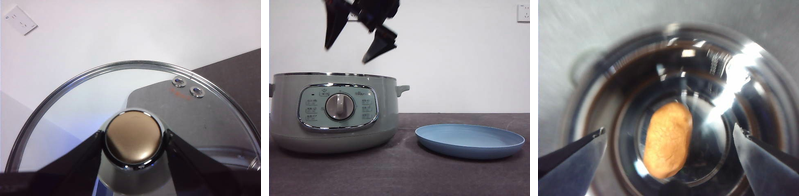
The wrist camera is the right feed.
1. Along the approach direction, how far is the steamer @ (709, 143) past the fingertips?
Close to 11.0 centimetres.
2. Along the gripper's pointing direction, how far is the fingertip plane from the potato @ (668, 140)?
5.3 centimetres from the fingertips.
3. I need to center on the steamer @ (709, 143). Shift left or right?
For the steamer @ (709, 143), it's right.
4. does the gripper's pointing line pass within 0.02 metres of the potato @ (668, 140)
No.
